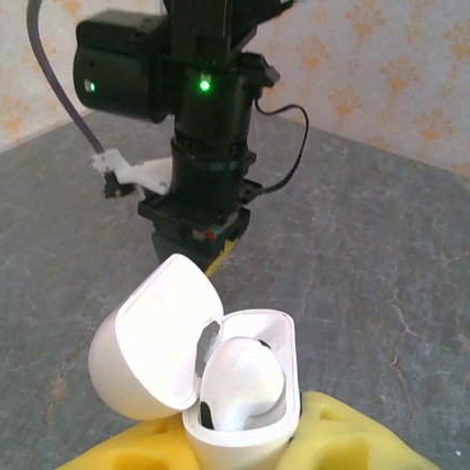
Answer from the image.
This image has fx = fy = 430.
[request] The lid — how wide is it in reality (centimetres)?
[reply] 2.0 centimetres.
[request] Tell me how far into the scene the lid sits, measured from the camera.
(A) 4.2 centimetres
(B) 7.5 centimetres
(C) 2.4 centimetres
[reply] (B) 7.5 centimetres
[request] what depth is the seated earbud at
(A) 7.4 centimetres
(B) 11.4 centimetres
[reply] (A) 7.4 centimetres
